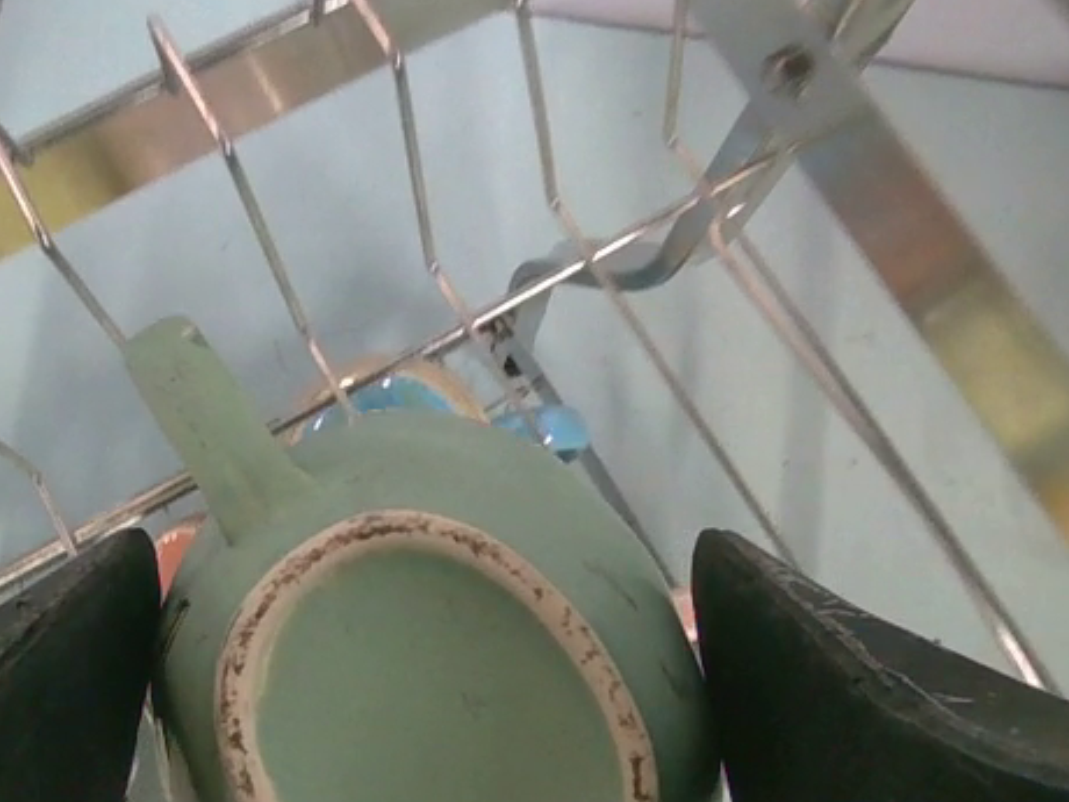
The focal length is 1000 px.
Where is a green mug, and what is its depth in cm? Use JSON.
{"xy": [431, 707], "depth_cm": 11.1}
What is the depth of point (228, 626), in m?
0.114
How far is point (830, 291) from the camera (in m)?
0.564
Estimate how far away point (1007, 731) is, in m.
0.076
